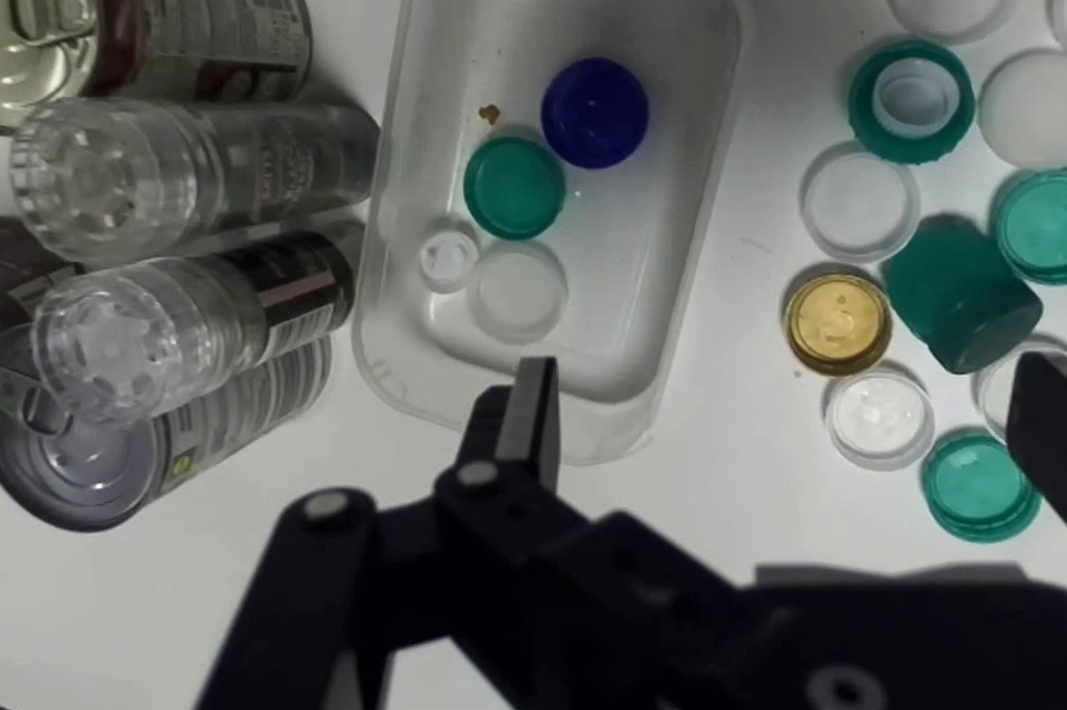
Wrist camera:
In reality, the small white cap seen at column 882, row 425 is 3.9 centimetres wide.
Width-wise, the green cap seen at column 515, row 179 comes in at 4.0 centimetres.
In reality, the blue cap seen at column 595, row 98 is 4.0 centimetres wide.
